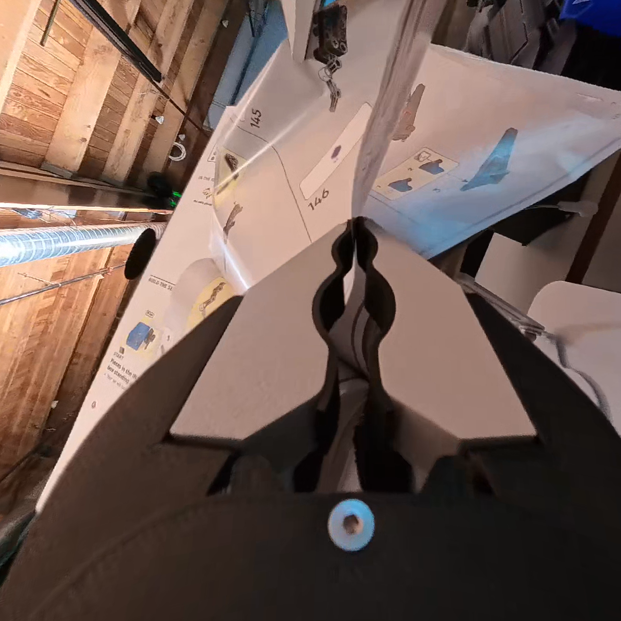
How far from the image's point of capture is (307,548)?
5.2cm

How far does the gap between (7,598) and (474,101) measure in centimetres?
29.1

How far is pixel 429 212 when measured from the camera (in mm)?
194

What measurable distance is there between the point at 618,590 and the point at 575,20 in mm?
425

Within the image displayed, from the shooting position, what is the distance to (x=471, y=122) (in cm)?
22.3

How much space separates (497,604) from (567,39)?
1.501 ft

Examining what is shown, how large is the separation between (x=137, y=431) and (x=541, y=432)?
6.8cm

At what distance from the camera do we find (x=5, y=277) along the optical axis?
13.881 ft

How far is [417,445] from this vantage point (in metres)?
0.07

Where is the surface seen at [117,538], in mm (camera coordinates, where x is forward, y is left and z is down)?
(59, 25, 29)

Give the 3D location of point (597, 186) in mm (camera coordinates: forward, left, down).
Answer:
(323, -281, -122)

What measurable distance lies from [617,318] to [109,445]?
0.34 meters

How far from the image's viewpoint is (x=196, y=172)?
1.344 feet

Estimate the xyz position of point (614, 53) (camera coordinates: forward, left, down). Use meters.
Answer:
(0.310, -0.303, -0.256)

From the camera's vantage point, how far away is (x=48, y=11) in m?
3.16

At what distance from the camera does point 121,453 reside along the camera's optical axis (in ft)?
0.23

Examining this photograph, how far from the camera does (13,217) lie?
350.9 cm
